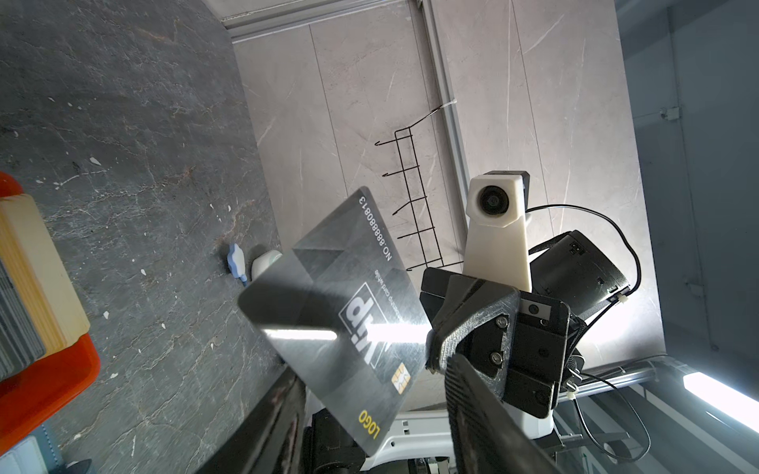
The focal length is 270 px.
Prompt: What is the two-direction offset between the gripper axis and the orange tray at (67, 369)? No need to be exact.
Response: Left 20 cm, down 7 cm.

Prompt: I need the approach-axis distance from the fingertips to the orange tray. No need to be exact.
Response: 5 cm.

